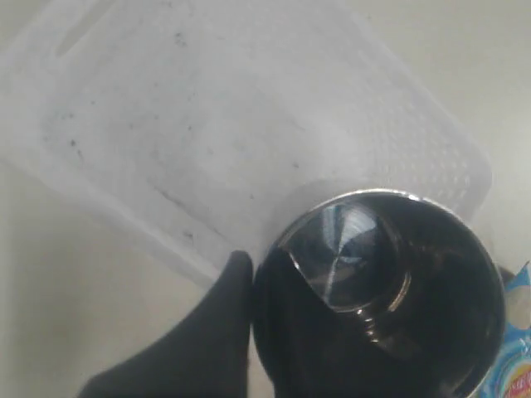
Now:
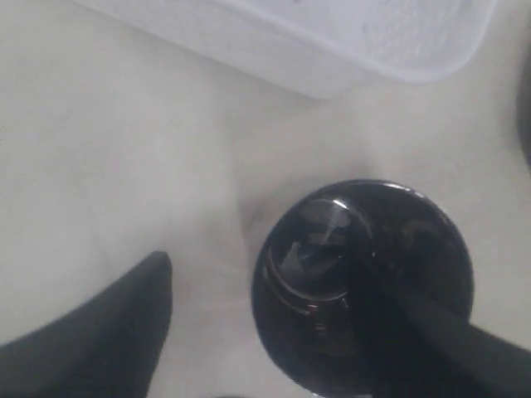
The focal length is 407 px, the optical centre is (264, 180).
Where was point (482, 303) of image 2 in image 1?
out of view
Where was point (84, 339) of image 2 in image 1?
on the gripper
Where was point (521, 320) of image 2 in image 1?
out of view
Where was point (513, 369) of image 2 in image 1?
on the gripper
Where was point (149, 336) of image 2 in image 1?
on the gripper
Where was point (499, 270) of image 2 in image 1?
out of view
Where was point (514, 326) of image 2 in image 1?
out of view
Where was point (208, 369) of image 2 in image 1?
out of view
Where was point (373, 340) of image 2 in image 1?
on the gripper
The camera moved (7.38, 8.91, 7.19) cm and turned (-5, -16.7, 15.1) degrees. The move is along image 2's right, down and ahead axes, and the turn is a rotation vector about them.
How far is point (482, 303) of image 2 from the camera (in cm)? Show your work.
Match in image 1: out of view, so can't triangulate
Estimated depth ≈ 23.1 cm
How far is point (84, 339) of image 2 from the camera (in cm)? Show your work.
Match in image 1: it moves with the camera, so can't triangulate
Estimated depth ≈ 6.9 cm
